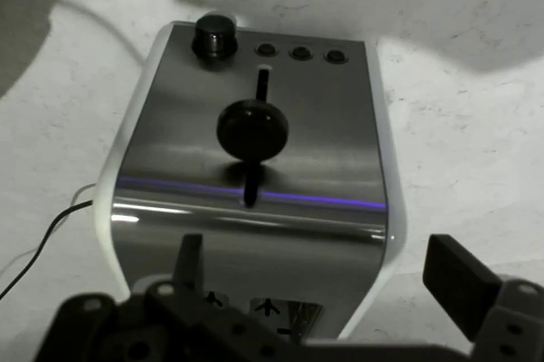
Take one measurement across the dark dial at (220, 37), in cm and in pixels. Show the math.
Real size ~ 2.6 cm
Edge pixels: (193, 37), (236, 37)
Size in the image = 236 - 193 = 43 px
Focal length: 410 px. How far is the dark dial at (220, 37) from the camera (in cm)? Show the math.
Depth = focal length * real size / size in the image = 410 * 2.6 / 43 = 24.8 cm
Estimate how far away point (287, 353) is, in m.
0.083
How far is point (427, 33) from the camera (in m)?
0.294
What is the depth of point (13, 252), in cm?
63.1
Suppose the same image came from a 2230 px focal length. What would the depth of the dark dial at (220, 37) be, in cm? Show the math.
Depth = focal length * real size / size in the image = 2230 * 2.6 / 43 = 134.8 cm
